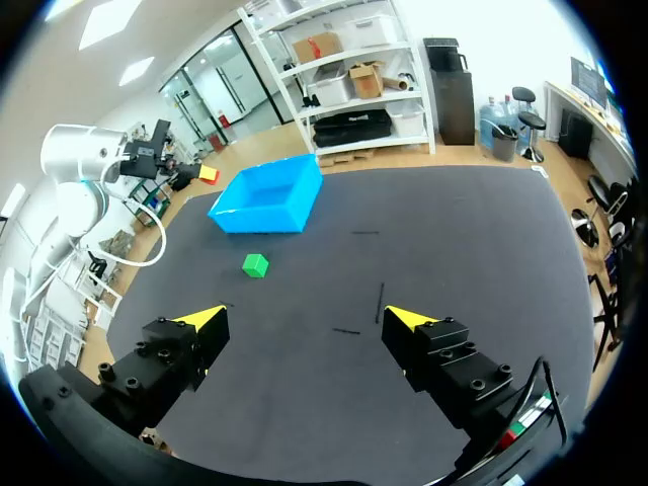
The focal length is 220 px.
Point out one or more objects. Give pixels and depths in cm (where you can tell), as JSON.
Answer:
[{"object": "box", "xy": [264, 204]}, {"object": "green cube", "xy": [256, 265], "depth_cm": 35.2}, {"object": "red cube", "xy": [210, 180]}]

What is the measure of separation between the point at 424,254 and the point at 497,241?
0.127 meters

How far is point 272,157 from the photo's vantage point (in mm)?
2512

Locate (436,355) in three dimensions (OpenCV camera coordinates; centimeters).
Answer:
(4.5, 4.4, 6.0)

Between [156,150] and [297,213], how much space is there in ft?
0.957

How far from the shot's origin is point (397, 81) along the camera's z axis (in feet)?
4.065

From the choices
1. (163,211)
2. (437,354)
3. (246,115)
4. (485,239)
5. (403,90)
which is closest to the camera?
(437,354)

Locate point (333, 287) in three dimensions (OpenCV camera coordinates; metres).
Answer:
(0.030, 0.074, 0.306)

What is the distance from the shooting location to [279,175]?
507 mm

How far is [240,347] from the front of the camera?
288mm

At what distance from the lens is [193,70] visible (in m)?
2.850

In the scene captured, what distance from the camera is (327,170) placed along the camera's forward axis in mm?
1908

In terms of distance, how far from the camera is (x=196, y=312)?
1.206 ft

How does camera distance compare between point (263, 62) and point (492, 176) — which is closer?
point (492, 176)

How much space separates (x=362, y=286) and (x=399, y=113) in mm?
1703

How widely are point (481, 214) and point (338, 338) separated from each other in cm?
29.9

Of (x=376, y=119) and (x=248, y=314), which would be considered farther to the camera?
(x=376, y=119)

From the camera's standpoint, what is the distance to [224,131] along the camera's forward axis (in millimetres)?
3743
